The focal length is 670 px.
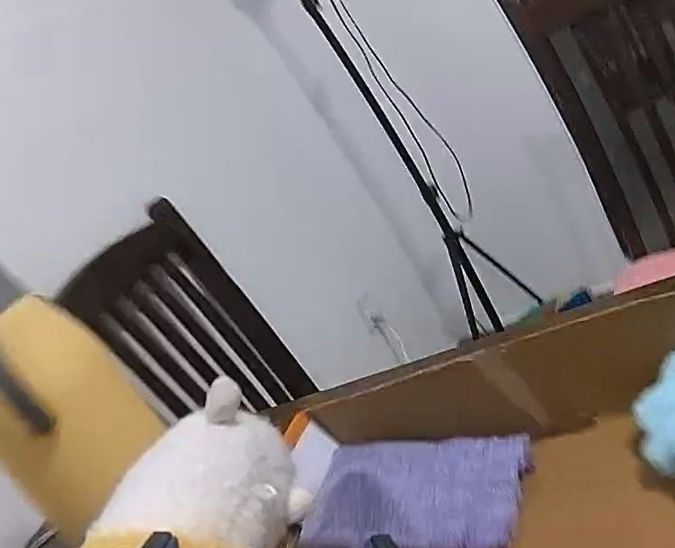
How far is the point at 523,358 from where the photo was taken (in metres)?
0.386

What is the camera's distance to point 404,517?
36.4 centimetres

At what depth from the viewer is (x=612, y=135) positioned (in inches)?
43.58

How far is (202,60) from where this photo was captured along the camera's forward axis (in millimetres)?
1517

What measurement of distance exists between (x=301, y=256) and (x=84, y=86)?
0.632m

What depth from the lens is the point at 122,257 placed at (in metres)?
1.029

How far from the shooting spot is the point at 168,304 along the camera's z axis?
1068 mm

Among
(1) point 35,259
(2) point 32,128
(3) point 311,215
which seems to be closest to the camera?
(1) point 35,259

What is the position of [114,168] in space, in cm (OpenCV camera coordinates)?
(-39.0, -19.8, 114.1)

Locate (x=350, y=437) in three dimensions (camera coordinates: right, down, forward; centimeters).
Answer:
(0.9, 11.1, 44.7)

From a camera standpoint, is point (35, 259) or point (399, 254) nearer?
point (35, 259)

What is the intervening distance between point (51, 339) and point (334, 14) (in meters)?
1.433

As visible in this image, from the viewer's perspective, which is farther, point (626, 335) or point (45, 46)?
point (45, 46)

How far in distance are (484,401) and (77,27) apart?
114.4cm

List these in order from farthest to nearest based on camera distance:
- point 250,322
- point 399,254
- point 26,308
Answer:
point 399,254 → point 250,322 → point 26,308

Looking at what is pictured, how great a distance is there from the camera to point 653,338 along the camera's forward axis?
350 millimetres

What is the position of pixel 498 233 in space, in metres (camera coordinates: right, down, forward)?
(0.460, -0.126, 1.885)

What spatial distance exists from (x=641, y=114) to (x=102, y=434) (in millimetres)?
1008

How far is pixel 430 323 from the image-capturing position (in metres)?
1.973

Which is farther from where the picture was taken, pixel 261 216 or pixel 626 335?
pixel 261 216

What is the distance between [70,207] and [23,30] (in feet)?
1.222

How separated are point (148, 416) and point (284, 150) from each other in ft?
3.983

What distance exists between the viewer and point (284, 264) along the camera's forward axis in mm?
1475
